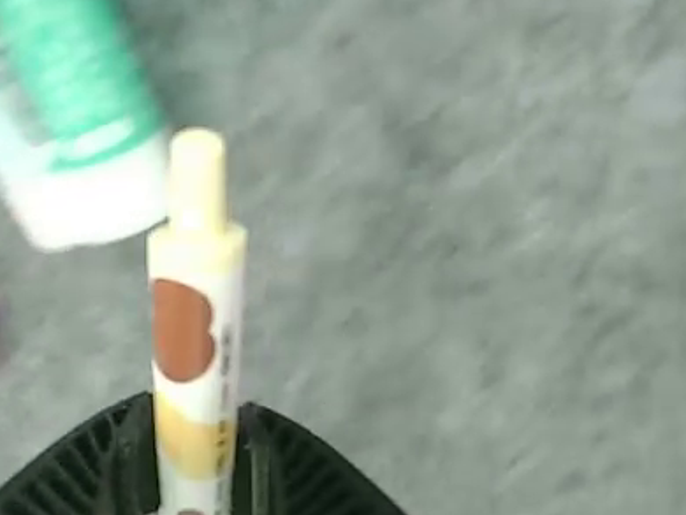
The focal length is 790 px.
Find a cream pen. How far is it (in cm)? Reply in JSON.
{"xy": [194, 311], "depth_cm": 10.1}
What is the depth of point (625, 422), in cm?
15.4
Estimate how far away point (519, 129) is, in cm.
12.4
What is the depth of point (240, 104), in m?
0.129
